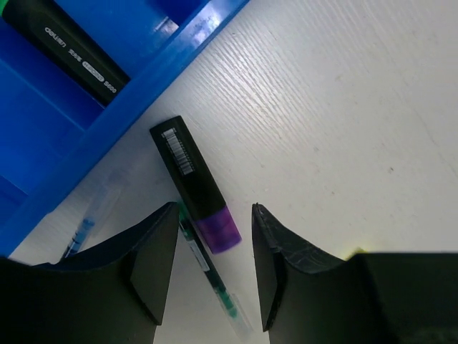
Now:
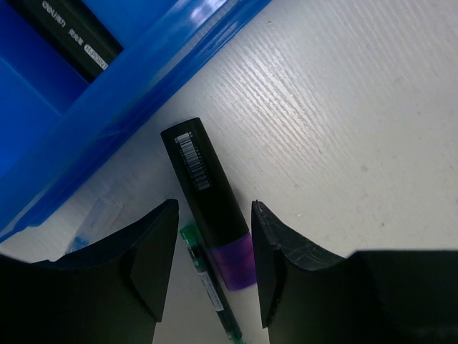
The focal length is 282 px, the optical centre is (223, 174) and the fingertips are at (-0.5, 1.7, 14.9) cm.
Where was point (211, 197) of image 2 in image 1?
[194, 180]
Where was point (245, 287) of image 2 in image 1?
[225, 249]
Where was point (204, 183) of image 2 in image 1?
[188, 169]
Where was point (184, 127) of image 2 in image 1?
[169, 124]
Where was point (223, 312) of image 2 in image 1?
[209, 271]
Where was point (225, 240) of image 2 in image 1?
[207, 213]
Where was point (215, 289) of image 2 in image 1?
[202, 254]
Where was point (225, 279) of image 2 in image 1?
[210, 245]
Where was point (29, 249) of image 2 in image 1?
[41, 232]
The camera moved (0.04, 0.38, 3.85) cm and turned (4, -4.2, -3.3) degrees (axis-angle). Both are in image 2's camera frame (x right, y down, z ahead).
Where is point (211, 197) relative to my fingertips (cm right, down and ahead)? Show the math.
Match in image 1: (194, 180)
Lens distortion: small
With the camera's turn undone = (194, 180) rotated by (-4, 4.2, 3.3) degrees = (214, 199)
Disparity in x = 214 - 211 = 3 px, too small to triangulate
Depth ~ 15.9 cm
Right of the camera = (x - centre x) * depth / focal length = (211 - 223) * 15.9 / 282 = -0.7 cm
Down from the camera = (y - centre y) * depth / focal length = (197 - 174) * 15.9 / 282 = 1.3 cm
Offset = (right, down, depth) - fingertips = (-0.7, 1.3, 15.9) - (-0.5, 1.7, 14.9) = (-0.2, -0.4, 1.0) cm
Between the fingers? maybe
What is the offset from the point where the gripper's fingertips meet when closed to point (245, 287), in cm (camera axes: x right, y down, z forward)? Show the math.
Match in image 1: (225, 249)
Lens distortion: small
With the camera's turn undone = (225, 249) rotated by (-4, 4.2, 3.3) degrees = (241, 271)
Disparity in y = 271 - 287 = -16 px
Pixels from centre = 271 - 174 = 97 px
Depth = (focal length * move down - pixels from centre * move ahead) / disparity = (282 * 0.38 - 97 * 3.85) / (-16) = (107.16 - 373.45) / (-16) = -266.29 / (-16) = 16.6 cm
Right of the camera = (x - centre x) * depth / focal length = (245 - 223) * 16.6 / 282 = 1.3 cm
Down from the camera = (y - centre y) * depth / focal length = (287 - 174) * 16.6 / 282 = 6.7 cm
Offset = (right, down, depth) - fingertips = (1.3, 6.7, 16.6) - (-0.5, 1.7, 14.9) = (1.8, 5.0, 1.7) cm
Between the fingers? no
